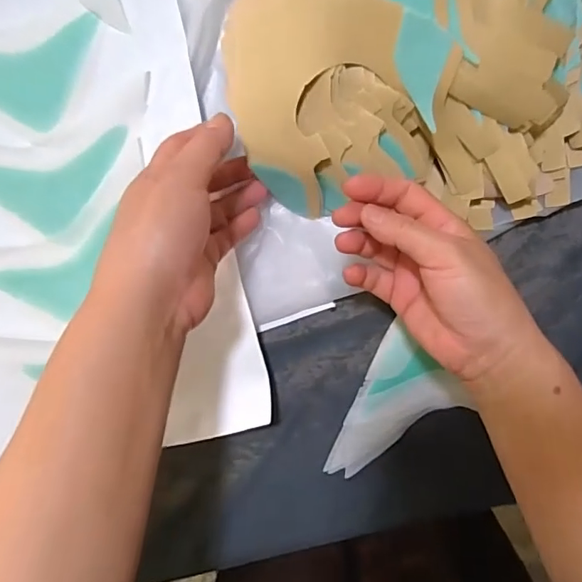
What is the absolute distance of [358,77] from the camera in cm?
30.7

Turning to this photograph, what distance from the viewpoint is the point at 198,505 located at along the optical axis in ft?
1.435

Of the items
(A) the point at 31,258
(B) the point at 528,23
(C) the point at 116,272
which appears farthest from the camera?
(A) the point at 31,258

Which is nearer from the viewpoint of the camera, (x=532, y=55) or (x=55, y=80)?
(x=532, y=55)

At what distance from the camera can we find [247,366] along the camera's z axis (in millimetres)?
380

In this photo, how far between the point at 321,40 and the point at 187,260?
0.161 m

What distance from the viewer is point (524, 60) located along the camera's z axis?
0.954 ft

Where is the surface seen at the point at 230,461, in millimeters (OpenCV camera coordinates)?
(-46, 137, 432)

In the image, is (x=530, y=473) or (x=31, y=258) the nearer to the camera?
(x=530, y=473)

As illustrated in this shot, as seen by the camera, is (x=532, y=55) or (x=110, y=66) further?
(x=110, y=66)

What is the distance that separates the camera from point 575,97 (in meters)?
0.343

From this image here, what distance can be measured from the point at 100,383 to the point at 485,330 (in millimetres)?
200

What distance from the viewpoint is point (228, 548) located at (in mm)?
430

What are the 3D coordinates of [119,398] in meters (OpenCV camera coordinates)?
(-0.076, 0.047, 0.242)

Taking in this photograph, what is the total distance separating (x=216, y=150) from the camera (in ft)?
0.920

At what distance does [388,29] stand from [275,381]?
27.9 cm

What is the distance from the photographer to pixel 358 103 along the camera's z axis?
1.035 feet

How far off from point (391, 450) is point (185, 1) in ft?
1.289

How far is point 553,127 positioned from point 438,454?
0.950 feet

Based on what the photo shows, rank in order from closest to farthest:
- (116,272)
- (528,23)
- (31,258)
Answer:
(116,272) → (528,23) → (31,258)

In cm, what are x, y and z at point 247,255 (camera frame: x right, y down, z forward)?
(-3.2, -2.8, 38.6)

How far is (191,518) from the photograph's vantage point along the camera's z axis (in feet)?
1.432

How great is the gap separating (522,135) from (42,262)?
374mm
